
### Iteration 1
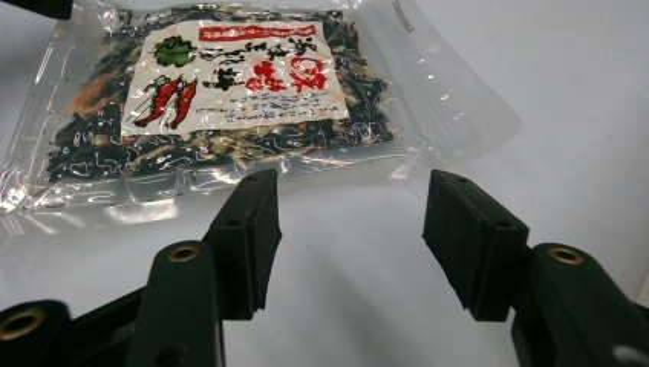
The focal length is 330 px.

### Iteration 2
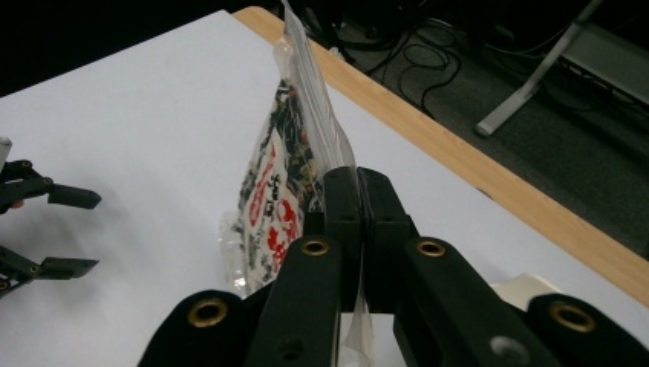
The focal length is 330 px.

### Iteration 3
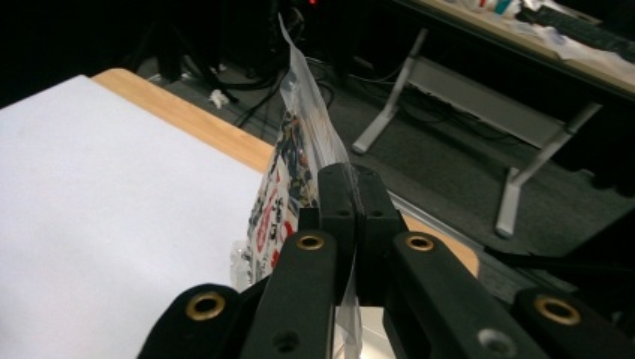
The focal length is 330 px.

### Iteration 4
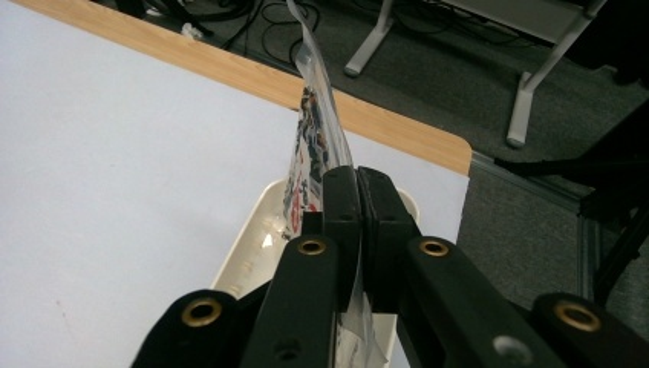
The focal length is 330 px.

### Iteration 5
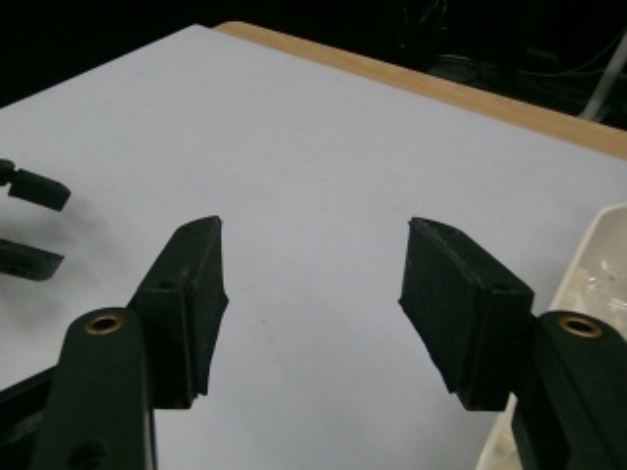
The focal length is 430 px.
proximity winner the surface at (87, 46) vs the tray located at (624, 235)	The tray located at (624, 235).
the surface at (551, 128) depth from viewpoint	17.7 inches.
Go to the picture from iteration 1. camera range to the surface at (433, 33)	9.9 inches.
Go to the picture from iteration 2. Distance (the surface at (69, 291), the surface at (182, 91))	11.2 inches.
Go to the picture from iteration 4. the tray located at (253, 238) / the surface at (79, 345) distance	6.8 inches.
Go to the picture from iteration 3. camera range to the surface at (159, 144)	20.9 inches.
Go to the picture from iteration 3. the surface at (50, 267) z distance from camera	15.1 inches.
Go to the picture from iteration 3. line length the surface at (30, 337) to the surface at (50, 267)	3.1 inches.
